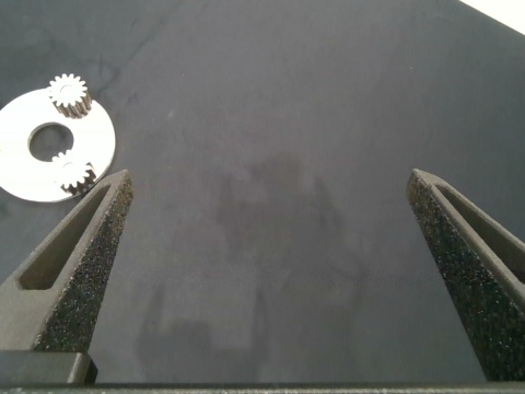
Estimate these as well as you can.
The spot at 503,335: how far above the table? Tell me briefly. Its height is 12.3 in.
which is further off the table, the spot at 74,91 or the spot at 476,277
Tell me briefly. The spot at 476,277 is higher.
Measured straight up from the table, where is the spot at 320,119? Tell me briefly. It's 0.0 in up.
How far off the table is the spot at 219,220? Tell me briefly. Its height is 0.0 in.
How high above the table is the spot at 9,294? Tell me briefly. Its height is 12.0 in.
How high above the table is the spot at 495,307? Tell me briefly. It's 12.3 in up.
